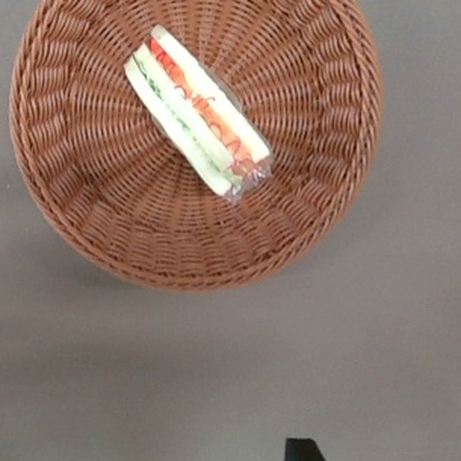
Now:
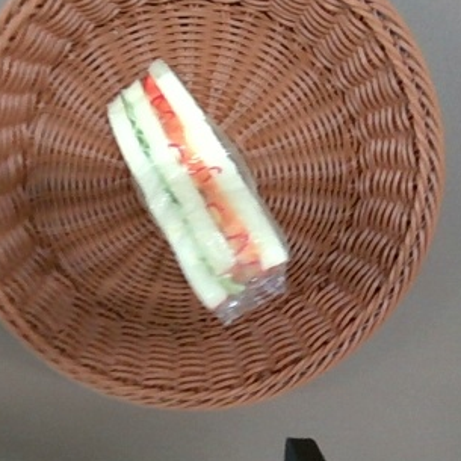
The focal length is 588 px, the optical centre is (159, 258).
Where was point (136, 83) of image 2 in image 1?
[143, 46]
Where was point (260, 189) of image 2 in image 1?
[247, 112]
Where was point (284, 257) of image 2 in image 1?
[269, 153]
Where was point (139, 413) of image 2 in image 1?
[178, 307]
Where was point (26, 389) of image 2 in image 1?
[87, 300]
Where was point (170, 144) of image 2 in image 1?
[175, 86]
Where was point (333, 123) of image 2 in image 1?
[295, 54]
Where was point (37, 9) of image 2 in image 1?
[64, 1]
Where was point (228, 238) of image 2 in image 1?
[226, 145]
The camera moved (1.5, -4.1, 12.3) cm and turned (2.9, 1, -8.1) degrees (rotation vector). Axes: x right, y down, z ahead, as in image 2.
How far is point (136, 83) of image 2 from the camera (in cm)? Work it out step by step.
Match in image 1: (143, 46)
Lens distortion: small
Without the rotation = (143, 46) rotated by (-2.9, -1, 8.1) degrees = (161, 78)
Parallax in x = 161 − 136 = 25 px
Pixels from centre = 161 − 159 = 2 px
Depth = (focal length × move right − pixels from centre × move ahead) / parallax = (588 × 1.5 − 2 × 12.3) / 25 = (882 − 24.6) / 25 = 857.4 / 25 = 34.3 cm
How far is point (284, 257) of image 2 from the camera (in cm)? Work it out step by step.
Match in image 1: (269, 153)
Lens distortion: small
Without the rotation = (269, 153) rotated by (-2.9, -1, 8.1) degrees = (269, 199)
Parallax in y = 199 − 257 = -58 px
Pixels from centre = 199 − 258 = -59 px
Depth = (focal length × move down − pixels from centre × move ahead) / parallax = (588 × (-4.1) − (-59) × 12.3) / (-58) = (-2410.8 − (-725.7)) / (-58) = -1685.1 / (-58) = 29.1 cm
